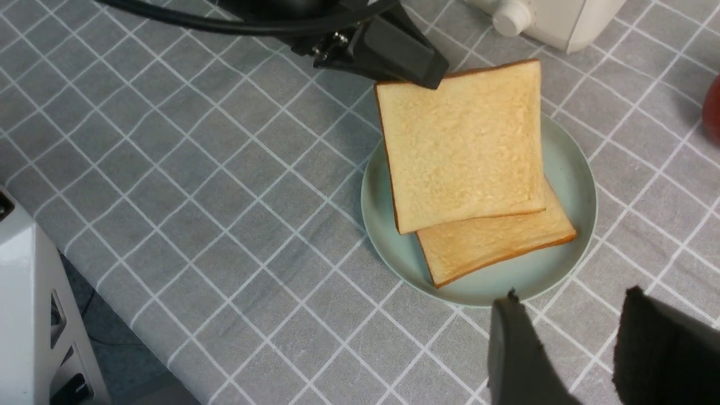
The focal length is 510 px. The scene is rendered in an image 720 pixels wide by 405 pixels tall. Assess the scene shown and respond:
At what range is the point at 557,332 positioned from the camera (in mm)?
385

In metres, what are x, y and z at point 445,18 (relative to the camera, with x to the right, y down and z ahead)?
(0.072, -0.187, 0.494)

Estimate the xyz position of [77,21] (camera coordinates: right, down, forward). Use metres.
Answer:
(-0.314, -0.204, 0.548)

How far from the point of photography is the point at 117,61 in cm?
52.2

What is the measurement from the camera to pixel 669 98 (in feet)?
1.449

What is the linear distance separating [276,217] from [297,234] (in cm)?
2.6

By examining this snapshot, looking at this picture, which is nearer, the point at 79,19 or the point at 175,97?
the point at 175,97

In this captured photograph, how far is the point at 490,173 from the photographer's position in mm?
393

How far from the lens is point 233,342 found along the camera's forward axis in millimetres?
407

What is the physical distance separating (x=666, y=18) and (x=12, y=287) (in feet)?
2.151

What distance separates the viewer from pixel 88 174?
47.8cm

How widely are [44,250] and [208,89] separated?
0.714 ft

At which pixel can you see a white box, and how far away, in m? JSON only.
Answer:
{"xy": [27, 315], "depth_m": 0.471}

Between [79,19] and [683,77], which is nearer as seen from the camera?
[683,77]

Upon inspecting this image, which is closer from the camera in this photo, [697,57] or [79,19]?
[697,57]

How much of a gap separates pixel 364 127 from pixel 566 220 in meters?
0.191

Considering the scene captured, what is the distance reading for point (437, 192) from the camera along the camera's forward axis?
397mm

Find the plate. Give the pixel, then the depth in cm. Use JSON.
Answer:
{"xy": [571, 169], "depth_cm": 42.1}

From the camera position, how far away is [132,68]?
1.698 ft
